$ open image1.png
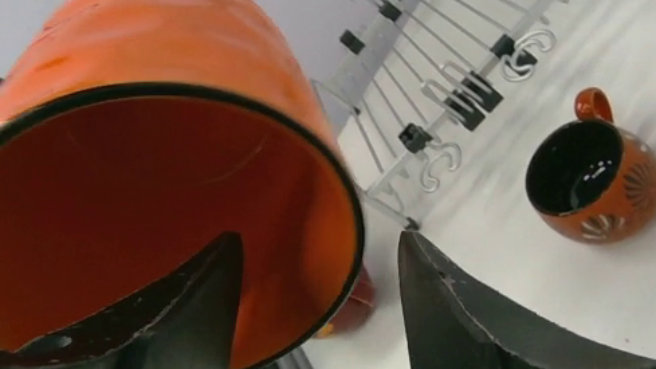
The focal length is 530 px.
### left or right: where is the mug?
right

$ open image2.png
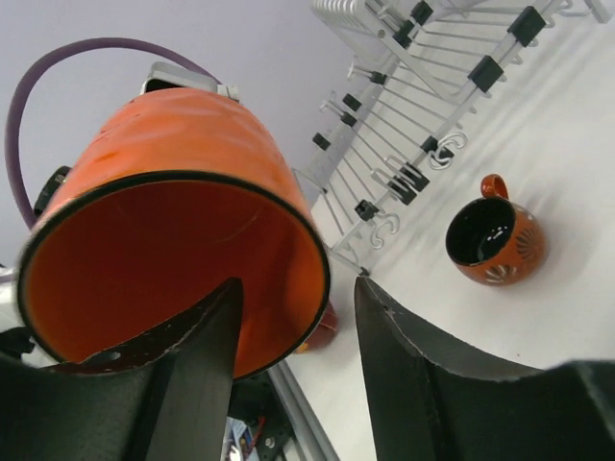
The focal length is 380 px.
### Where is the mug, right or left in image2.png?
right

